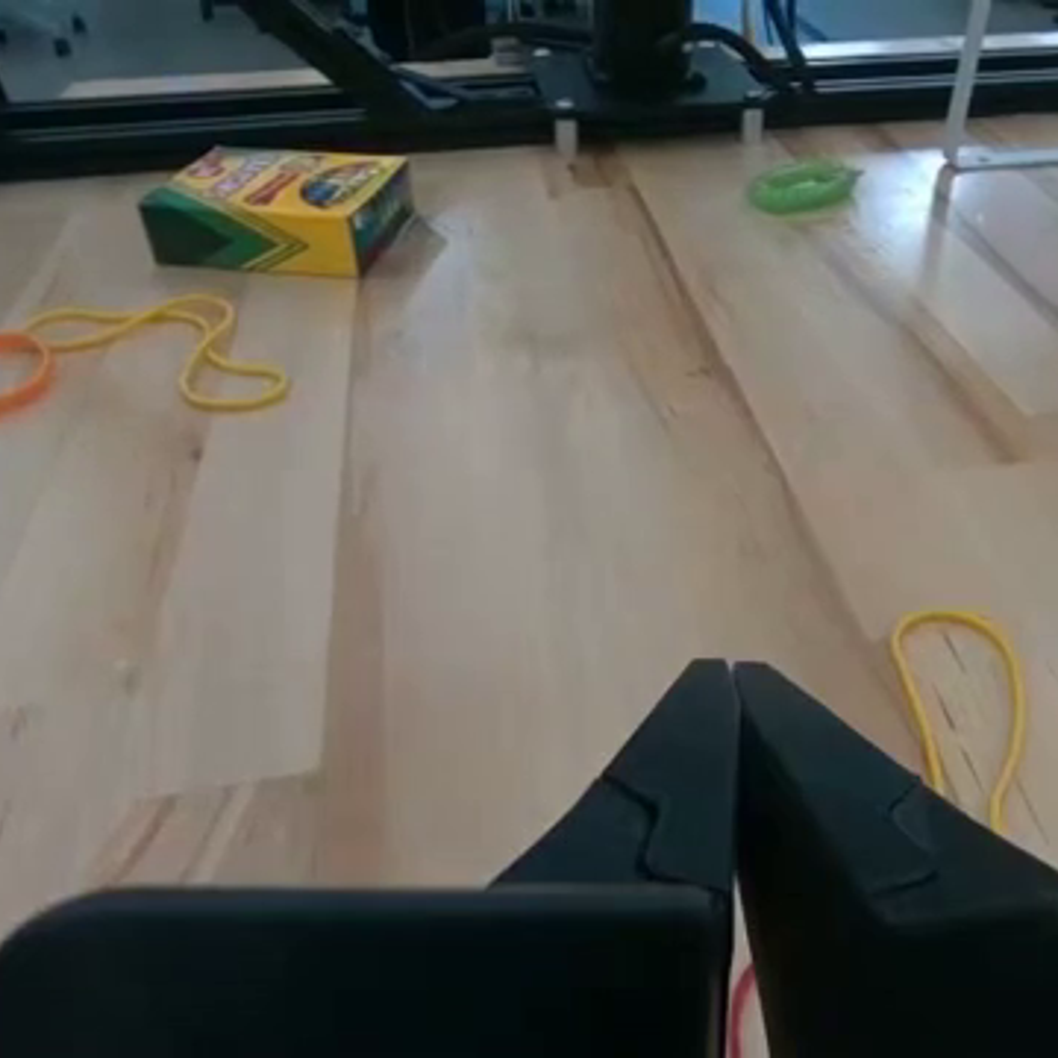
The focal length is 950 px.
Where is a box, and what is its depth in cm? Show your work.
Location: (260, 210)
Edges: (139, 204), (406, 218)
Size in the image = sqrt((406 - 139)**2 + (218 - 204)**2) = 267 px
Actual size ~ 11.2 cm
Depth = focal length * actual size / size in the image = 950 * 11.2 / 267 = 39.9 cm
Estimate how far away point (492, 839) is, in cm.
20.5
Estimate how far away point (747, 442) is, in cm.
32.0
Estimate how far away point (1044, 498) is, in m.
0.30
